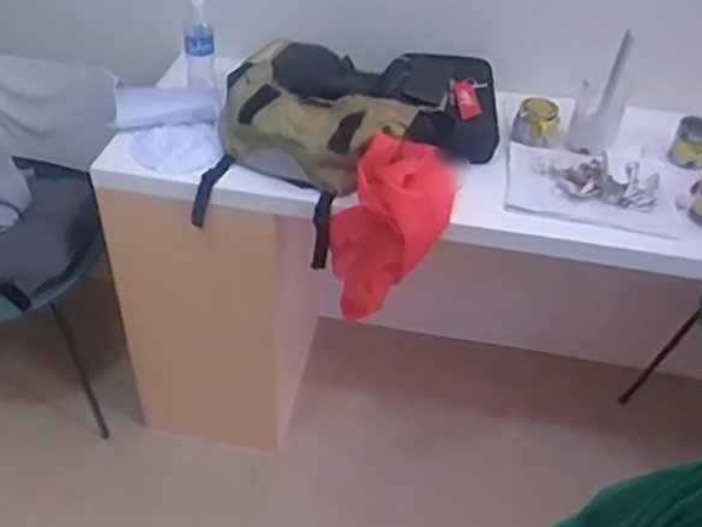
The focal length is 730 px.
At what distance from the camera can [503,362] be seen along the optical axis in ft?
6.781

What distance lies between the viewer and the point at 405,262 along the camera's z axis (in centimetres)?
126.2

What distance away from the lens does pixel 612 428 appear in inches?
77.23

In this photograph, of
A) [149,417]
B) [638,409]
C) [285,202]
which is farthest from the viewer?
[638,409]

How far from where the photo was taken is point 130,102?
141.3cm

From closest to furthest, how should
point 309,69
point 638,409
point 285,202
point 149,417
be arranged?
point 285,202 < point 309,69 < point 149,417 < point 638,409

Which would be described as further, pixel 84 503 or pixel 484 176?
pixel 84 503

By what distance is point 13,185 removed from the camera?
1.501 meters

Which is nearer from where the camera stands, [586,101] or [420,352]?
[586,101]

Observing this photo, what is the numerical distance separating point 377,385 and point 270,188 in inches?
31.46

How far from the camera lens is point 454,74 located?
154.3cm

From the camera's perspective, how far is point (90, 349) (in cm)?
169.8

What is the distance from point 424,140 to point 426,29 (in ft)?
0.989

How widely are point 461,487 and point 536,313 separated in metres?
0.506

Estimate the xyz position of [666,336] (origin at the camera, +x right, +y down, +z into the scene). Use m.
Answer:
(0.773, 0.180, 1.840)

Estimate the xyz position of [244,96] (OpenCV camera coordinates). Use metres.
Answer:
(-0.204, -0.318, 1.386)

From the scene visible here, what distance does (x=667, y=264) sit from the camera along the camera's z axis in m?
1.213

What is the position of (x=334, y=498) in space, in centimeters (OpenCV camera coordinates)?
(-4.7, 63.7, 198.4)

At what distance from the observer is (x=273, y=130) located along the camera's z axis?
129.7cm

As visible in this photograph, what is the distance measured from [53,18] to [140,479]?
1235mm

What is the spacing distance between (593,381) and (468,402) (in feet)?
1.103

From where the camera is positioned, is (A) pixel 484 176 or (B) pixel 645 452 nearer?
(A) pixel 484 176

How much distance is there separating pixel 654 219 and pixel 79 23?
1499mm
